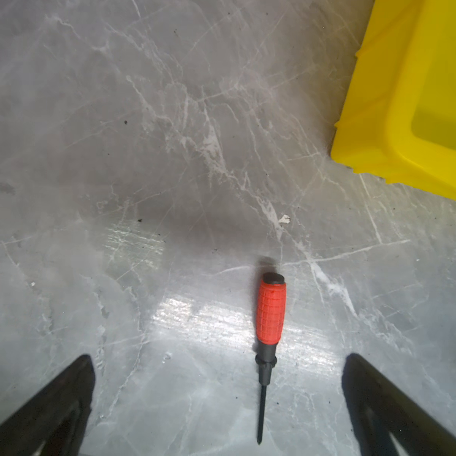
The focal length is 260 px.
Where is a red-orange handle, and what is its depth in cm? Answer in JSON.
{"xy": [271, 296], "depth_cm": 16.3}
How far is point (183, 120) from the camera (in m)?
0.172
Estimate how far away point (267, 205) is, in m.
0.178
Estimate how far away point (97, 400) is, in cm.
18.8
